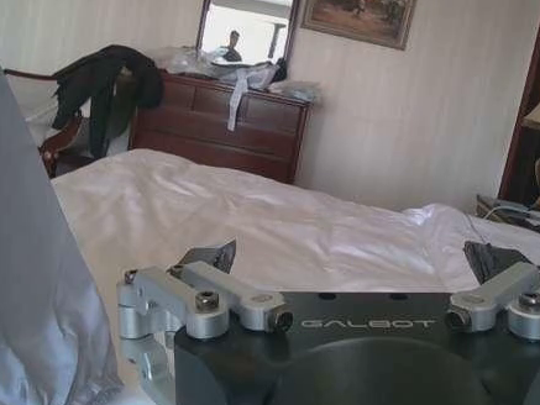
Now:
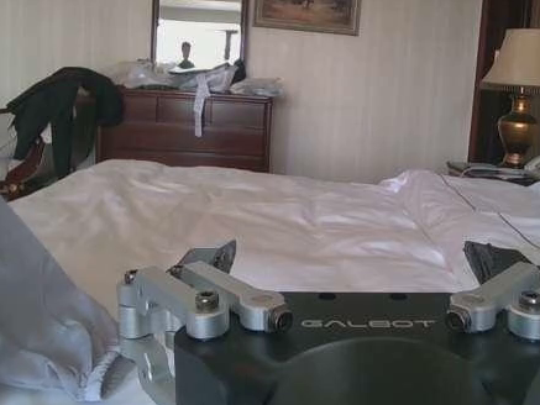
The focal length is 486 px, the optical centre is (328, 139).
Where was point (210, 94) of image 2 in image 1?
[248, 90]
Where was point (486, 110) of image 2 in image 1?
[525, 148]
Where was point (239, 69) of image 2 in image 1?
[280, 69]
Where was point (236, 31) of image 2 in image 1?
[285, 26]
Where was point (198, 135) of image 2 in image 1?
[230, 129]
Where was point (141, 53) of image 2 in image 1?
[187, 40]
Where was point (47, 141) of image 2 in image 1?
[85, 115]
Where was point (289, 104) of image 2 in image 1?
[325, 111]
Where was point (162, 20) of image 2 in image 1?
[214, 6]
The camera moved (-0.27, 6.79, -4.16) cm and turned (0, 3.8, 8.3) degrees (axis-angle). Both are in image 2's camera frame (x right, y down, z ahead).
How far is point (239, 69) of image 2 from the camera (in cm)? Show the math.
Match in image 1: (280, 69)
Lens distortion: small
Corrected for the turn = (280, 69) rotated by (0, -3.8, -8.3) degrees = (238, 78)
Shift in y = 78 − 69 = 9 px, too small to triangulate
Depth by eye ≈ 354.7 cm
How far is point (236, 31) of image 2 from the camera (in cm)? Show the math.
Match in image 1: (285, 26)
Lens distortion: small
Corrected for the turn = (285, 26) rotated by (0, -3.8, -8.3) degrees = (236, 35)
Shift in y = 35 − 31 = 4 px, too small to triangulate
Depth by eye ≈ 367.0 cm
